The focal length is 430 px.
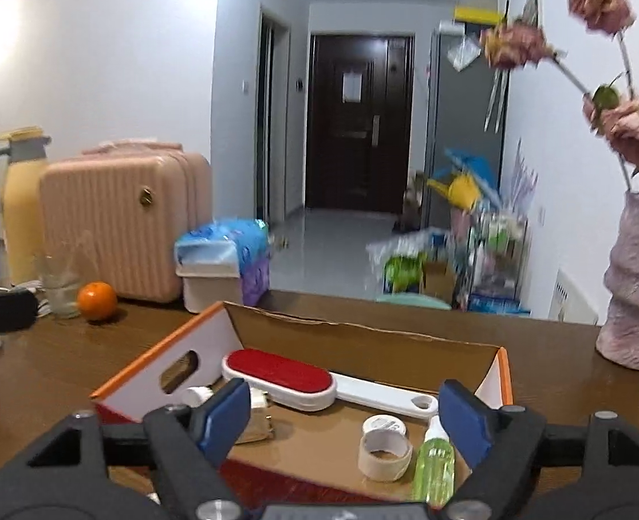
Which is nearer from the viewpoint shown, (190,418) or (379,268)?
(190,418)

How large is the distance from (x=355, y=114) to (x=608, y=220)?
3.937m

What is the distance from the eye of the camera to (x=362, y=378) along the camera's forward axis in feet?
1.507

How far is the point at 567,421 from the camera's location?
380 mm

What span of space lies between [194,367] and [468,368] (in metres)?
0.294

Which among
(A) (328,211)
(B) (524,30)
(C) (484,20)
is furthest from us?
(A) (328,211)

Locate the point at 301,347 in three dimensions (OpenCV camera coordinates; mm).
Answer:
(-21, 99, 478)

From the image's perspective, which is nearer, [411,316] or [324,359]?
[324,359]

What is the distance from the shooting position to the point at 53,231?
0.637 metres

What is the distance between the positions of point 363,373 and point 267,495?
0.220 meters

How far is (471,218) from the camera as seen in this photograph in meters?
2.231

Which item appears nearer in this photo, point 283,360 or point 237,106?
point 283,360

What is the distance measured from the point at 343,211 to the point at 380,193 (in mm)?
494

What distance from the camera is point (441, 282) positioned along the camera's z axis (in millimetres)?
2290

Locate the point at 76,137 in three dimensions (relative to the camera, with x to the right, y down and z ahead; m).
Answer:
(-1.983, -1.012, 2.964)

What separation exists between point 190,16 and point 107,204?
257.1cm

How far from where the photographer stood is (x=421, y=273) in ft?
8.261

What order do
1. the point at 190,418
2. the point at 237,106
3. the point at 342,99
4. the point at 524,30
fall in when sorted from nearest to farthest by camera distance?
the point at 190,418 → the point at 524,30 → the point at 237,106 → the point at 342,99

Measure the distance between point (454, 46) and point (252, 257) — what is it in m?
2.721

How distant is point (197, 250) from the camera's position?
588 mm

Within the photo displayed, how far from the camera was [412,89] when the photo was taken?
439.5 cm

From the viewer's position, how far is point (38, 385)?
0.421m

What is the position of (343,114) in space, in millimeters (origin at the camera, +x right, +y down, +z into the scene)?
(254, -1658, 4658)
